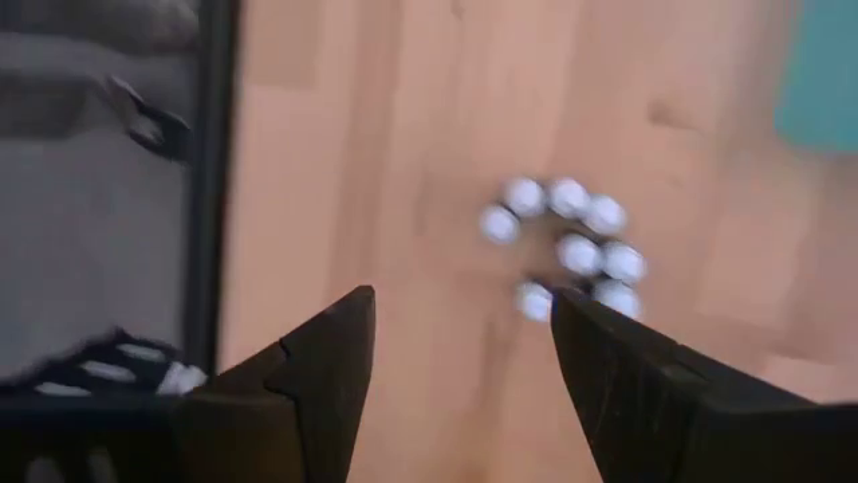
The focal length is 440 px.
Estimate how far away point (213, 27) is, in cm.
24.6
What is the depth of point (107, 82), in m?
0.261
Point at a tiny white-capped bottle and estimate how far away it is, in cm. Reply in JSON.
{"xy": [624, 269], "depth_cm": 20.6}
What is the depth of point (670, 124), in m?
0.229
